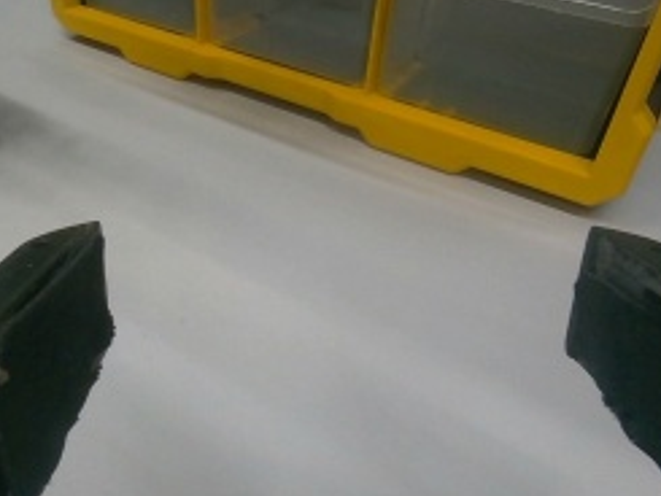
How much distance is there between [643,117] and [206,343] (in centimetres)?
20.5

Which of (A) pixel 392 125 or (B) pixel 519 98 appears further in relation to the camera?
(A) pixel 392 125

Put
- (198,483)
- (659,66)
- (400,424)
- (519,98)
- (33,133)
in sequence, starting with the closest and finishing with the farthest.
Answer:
(198,483)
(400,424)
(659,66)
(519,98)
(33,133)

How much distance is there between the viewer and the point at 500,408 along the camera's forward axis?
0.664 ft

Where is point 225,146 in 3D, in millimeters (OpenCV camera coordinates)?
(-58, -56, 318)

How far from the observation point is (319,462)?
18.0cm

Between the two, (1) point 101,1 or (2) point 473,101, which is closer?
(2) point 473,101

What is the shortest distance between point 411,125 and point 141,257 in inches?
6.10

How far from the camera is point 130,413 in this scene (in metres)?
0.186

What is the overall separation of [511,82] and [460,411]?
0.539 feet

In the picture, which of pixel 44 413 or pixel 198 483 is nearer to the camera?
pixel 44 413

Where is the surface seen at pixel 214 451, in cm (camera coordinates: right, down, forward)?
(-3.6, 6.2, 17.9)

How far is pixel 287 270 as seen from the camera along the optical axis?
0.245 metres

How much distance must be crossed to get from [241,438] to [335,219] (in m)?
0.121

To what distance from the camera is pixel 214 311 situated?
224 millimetres

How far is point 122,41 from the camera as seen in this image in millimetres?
387

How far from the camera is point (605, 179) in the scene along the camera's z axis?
0.276 m

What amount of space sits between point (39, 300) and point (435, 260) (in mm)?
206

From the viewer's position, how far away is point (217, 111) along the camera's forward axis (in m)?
0.349

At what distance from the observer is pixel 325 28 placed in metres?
0.321

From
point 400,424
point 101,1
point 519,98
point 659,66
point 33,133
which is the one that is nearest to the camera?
point 400,424

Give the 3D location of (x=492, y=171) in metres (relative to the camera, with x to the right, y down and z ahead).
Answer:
(0.081, -0.039, 0.303)

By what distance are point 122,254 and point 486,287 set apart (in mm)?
153
